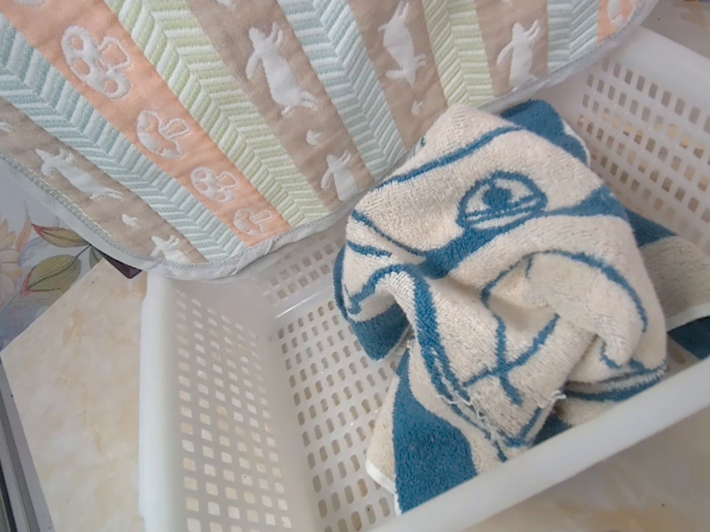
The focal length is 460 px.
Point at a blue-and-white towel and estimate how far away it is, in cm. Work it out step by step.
Position in the image: (489, 256)
Edge pixels: (403, 165), (541, 426)
Apparent span = √((541 − 403)² + (426 − 165)²) = 295 px
Physical span ≈ 13.1 cm
Depth = focal length × physical span / apparent span = 460 × 13.1 / 295 = 20.4 cm
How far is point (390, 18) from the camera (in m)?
0.237
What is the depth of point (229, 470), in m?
0.266
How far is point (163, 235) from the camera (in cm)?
28.1
